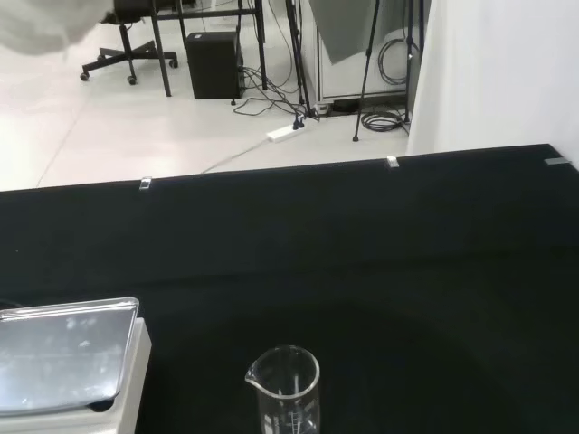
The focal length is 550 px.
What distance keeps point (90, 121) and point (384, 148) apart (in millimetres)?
1593

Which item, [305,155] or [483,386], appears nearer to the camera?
[483,386]

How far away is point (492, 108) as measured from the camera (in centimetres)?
137.3

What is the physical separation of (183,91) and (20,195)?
7.780 feet

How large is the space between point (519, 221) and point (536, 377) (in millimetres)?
333

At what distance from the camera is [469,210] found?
0.958 meters

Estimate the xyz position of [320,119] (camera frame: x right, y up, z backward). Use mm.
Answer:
(150, 515, -2892)

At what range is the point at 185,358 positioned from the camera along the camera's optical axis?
70.7 centimetres

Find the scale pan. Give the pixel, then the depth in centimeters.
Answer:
(64, 353), 63.1 centimeters

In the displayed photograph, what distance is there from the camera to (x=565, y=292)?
2.550 feet

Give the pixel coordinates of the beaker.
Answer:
(284, 387)

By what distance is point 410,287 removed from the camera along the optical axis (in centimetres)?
79.9

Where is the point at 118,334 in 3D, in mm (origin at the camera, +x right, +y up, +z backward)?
(-201, -137, -647)

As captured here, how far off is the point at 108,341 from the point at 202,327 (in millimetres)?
143

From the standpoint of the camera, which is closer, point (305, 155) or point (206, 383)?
point (206, 383)

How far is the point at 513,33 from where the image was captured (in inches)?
48.67

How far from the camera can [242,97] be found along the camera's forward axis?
3201 millimetres

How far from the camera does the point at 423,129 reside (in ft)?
6.145
